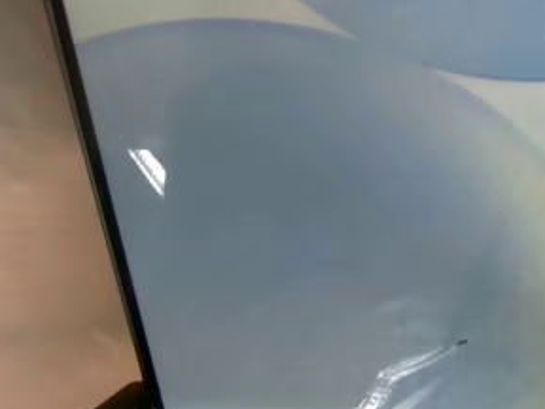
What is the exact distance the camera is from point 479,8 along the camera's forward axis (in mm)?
61

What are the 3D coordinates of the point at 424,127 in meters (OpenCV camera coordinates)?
(0.017, -0.009, 0.067)

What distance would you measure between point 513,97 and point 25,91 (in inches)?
3.90

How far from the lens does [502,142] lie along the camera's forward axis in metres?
0.066

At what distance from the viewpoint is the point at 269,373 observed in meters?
0.088

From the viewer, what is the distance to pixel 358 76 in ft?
0.220

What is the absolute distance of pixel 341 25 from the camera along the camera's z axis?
0.065m

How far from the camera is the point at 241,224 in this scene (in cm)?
7.8

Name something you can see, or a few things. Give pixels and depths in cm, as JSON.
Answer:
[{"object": "phone", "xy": [411, 203], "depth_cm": 7.2}]

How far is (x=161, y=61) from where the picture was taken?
0.072m

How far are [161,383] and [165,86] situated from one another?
0.142 feet

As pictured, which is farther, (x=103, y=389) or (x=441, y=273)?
(x=103, y=389)

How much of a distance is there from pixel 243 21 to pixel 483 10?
26 mm

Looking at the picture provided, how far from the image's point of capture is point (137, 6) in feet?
0.229

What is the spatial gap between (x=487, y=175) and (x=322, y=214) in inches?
0.80

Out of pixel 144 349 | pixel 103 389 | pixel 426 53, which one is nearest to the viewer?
pixel 426 53

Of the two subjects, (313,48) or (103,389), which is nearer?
(313,48)

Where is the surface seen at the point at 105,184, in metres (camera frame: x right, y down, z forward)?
(-0.020, -0.002, 0.079)
